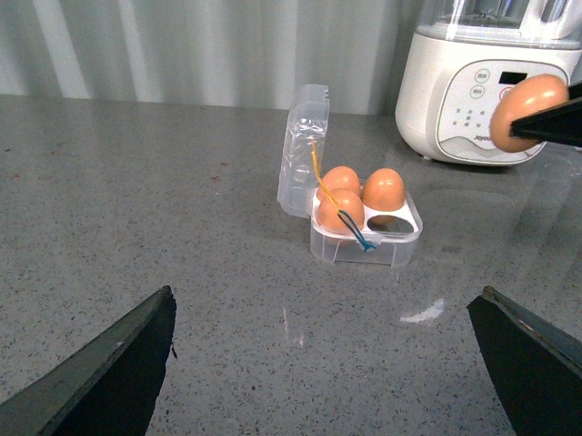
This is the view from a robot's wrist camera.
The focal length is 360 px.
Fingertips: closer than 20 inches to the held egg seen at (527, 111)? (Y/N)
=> Y.
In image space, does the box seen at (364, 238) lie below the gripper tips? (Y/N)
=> N.
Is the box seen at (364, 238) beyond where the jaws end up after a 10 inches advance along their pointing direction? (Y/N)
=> N.
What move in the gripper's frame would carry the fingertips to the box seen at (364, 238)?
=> Right by 2.1 inches, down by 3.8 inches, forward by 7.3 inches.
